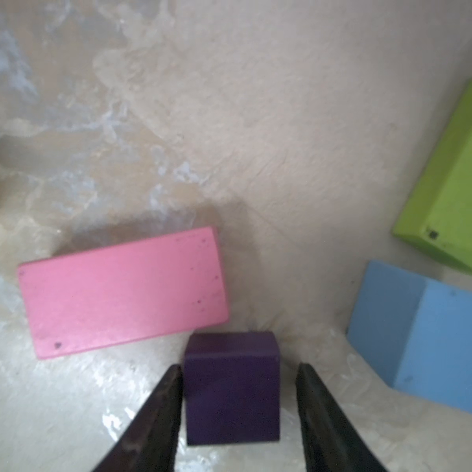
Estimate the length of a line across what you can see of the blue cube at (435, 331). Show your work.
Actual size ≈ 2.9 cm
Endpoints: (414, 395), (450, 286)
Apparent size = √((450 − 414)² + (395 − 286)²) = 115 px
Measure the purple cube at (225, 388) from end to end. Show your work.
Actual size ≈ 3.0 cm
Endpoints: (184, 389), (279, 387)
Apparent size = √((279 − 184)² + (389 − 387)²) = 95 px
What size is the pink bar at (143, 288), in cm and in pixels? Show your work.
Actual size ≈ 6.1 cm
Endpoints: (26, 312), (222, 273)
Apparent size = √((222 − 26)² + (312 − 273)²) = 200 px
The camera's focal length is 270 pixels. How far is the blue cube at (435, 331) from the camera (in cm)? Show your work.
Depth = focal length × actual size ÷ apparent size = 270 × 2.9 ÷ 115 = 6.8 cm
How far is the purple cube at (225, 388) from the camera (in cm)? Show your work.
Depth = focal length × actual size ÷ apparent size = 270 × 3.0 ÷ 95 = 8.5 cm
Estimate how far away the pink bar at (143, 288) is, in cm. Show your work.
Depth = focal length × actual size ÷ apparent size = 270 × 6.1 ÷ 200 = 8.2 cm
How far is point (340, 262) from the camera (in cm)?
10.0
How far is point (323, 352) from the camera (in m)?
0.102
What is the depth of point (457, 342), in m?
0.071
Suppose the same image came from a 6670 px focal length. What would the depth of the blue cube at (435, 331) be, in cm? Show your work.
Depth = focal length × actual size ÷ apparent size = 6670 × 2.9 ÷ 115 = 168.2 cm
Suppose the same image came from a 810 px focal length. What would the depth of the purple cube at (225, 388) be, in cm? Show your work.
Depth = focal length × actual size ÷ apparent size = 810 × 3.0 ÷ 95 = 25.6 cm
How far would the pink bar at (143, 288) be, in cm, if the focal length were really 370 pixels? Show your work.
Depth = focal length × actual size ÷ apparent size = 370 × 6.1 ÷ 200 = 11.3 cm
